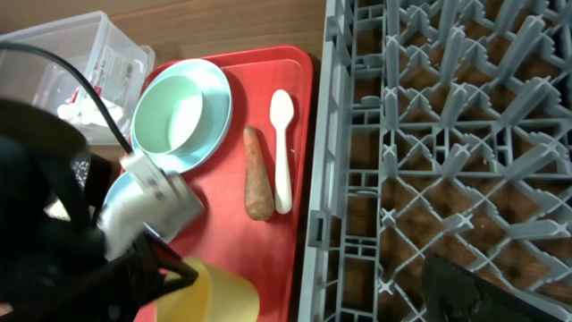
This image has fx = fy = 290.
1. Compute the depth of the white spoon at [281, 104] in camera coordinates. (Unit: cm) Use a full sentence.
The distance between the lens and the white spoon at [281, 104] is 38.2 centimetres.
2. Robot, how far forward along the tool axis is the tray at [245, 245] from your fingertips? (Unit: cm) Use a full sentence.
Ignoring sideways offset, the tray at [245, 245] is ahead of the fingertips along the gripper's pointing direction by 21.1 centimetres.
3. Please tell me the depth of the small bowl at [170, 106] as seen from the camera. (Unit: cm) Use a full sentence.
The range from the camera to the small bowl at [170, 106] is 44.7 centimetres.
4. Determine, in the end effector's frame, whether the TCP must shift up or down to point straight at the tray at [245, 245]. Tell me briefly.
Shift down.
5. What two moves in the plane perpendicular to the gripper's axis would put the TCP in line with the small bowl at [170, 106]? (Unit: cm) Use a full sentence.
The gripper should go 17.7 centimetres to the left and 3.9 centimetres down.
